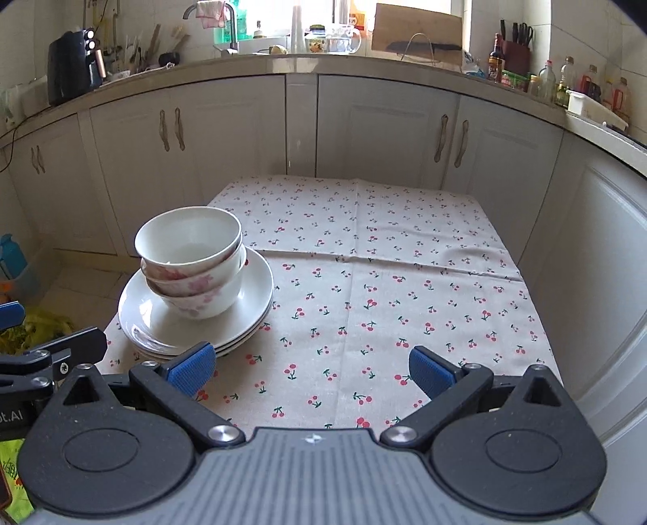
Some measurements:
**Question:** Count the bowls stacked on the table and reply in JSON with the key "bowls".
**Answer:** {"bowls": 3}

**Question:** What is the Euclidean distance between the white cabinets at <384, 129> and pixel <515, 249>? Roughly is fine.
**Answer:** My estimate is 0.62 m.

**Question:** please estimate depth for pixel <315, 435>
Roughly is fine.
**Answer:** The camera is 0.05 m from pixel <315, 435>.

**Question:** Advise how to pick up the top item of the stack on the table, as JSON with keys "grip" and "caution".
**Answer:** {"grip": "pinch the rim gently with one finger inside and one outside", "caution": "lift straight up slowly so the bowls below don't shift or chip"}

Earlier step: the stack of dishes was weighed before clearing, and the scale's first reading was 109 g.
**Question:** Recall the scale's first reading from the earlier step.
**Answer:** 109 g

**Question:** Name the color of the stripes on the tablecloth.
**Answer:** It has cherries, not stripes.

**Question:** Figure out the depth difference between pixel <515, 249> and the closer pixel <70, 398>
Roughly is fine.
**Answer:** About 0.84 m further away.

